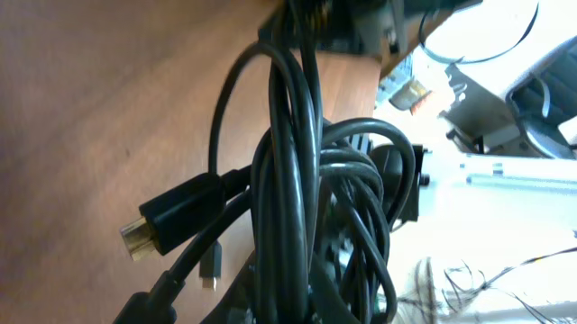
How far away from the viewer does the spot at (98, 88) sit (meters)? ~0.381 m
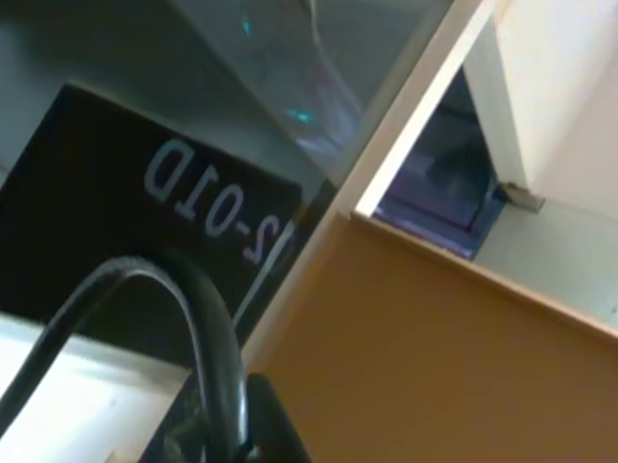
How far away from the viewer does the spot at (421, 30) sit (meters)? ~1.148 m
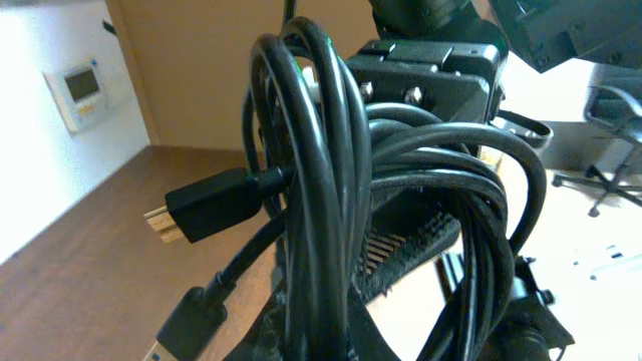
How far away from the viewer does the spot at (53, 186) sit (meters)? ~0.640 m
